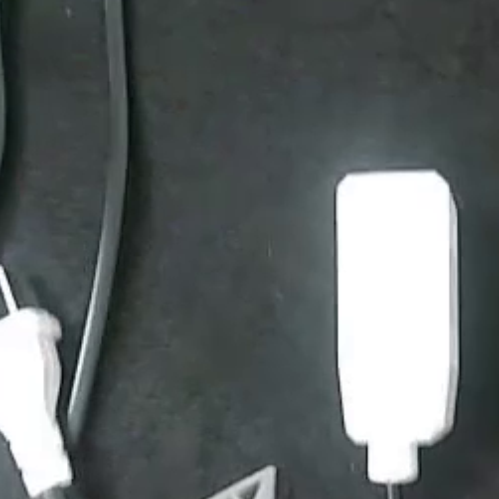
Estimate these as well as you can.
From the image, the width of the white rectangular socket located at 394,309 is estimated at 2.2 centimetres.
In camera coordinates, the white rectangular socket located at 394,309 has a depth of 16.7 centimetres.
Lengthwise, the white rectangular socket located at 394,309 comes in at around 5.8 centimetres.
